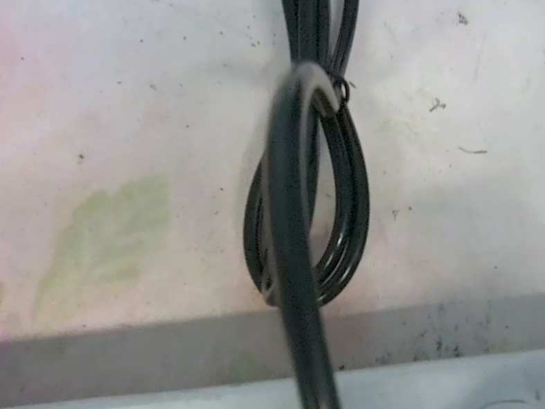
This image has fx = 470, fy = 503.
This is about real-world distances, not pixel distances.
Operator: What distance separates the spot at pixel (143, 154) from the spot at pixel (120, 284)?
Robot: 3.9 cm
Operator: What's the depth of the spot at pixel (69, 170) in this frame?
Robot: 15.8 cm
Operator: How far back from the lens is the spot at pixel (392, 168)?
Robot: 14.9 cm
